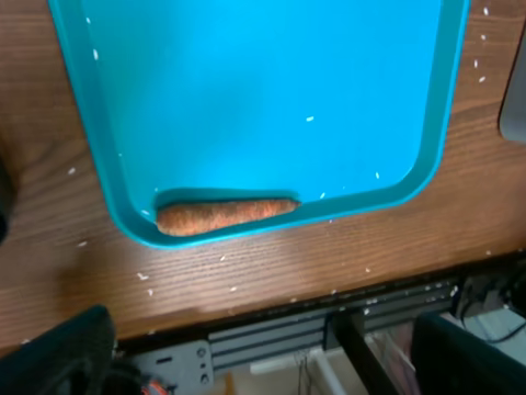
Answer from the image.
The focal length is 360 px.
If the image centre were the origin and the x-axis pointed left, would the carrot @ (183,219)'s x value be positive or negative?
Answer:
Positive.
To line up the gripper with the carrot @ (183,219), which way, left or right, should the gripper be moved in the camera's view?
Answer:
Left.
